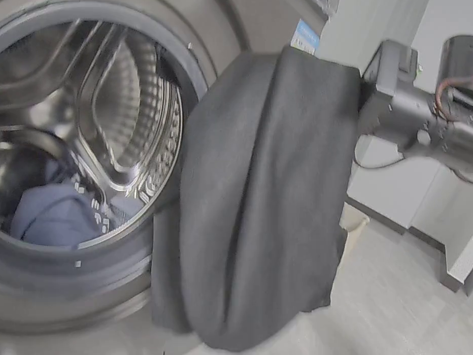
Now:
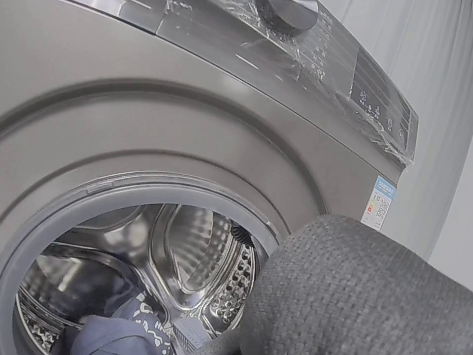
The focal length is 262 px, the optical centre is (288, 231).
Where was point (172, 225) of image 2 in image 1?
[98, 95]
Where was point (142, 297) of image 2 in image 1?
[76, 180]
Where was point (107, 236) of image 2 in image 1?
[36, 115]
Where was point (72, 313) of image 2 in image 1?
[8, 209]
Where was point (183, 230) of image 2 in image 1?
[112, 106]
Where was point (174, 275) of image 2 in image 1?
[106, 152]
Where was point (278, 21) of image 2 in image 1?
out of view
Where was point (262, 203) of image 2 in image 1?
[185, 29]
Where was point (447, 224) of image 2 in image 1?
hidden
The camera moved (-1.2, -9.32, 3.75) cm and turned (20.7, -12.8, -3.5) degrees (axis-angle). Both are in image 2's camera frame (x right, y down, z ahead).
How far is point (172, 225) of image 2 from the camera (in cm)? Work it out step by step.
Match in image 1: (98, 95)
Lens distortion: too large to triangulate
Depth by eye ≈ 49.4 cm
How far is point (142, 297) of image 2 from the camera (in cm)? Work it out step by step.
Match in image 1: (76, 180)
Lens distortion: too large to triangulate
Depth by eye ≈ 51.1 cm
